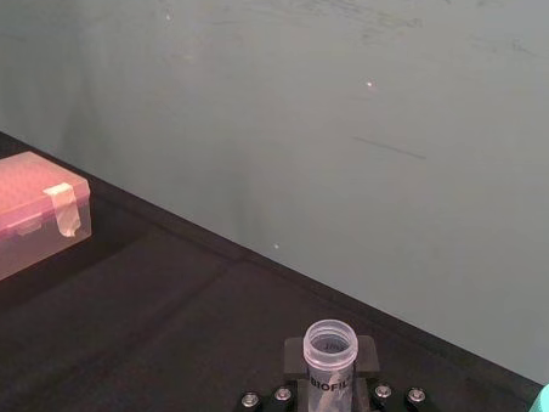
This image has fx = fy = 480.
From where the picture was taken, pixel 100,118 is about 1.043 m away.
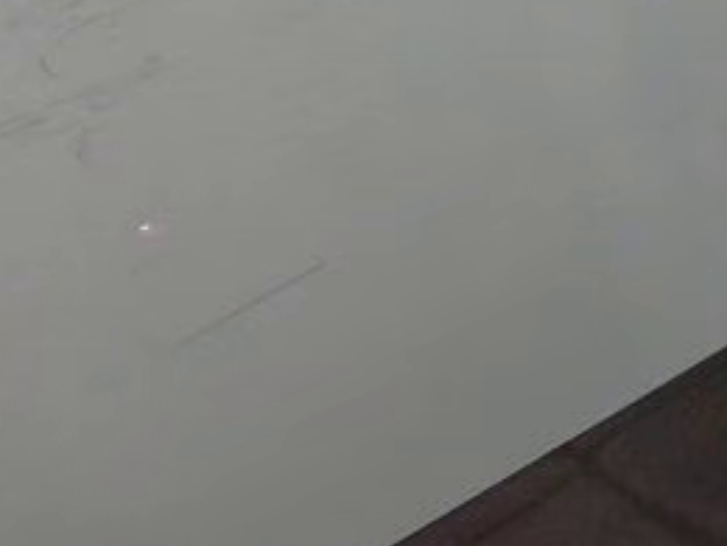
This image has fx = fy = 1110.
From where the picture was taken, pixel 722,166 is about 0.939 m away.
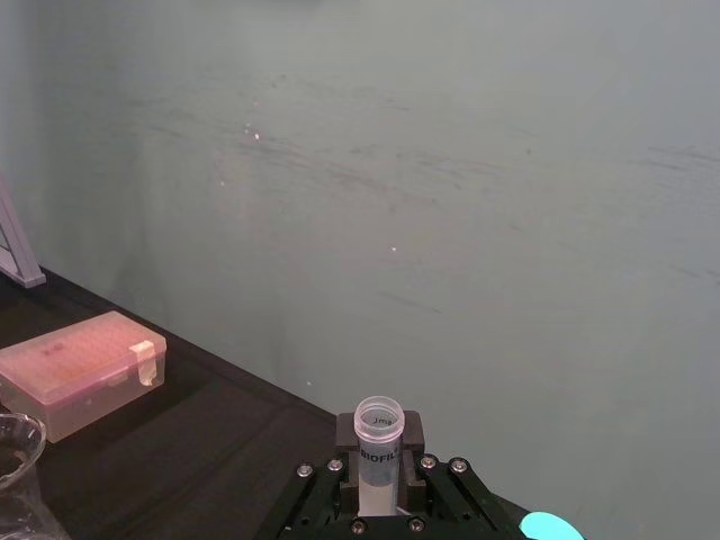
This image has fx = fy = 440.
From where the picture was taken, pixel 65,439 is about 0.372 m away.
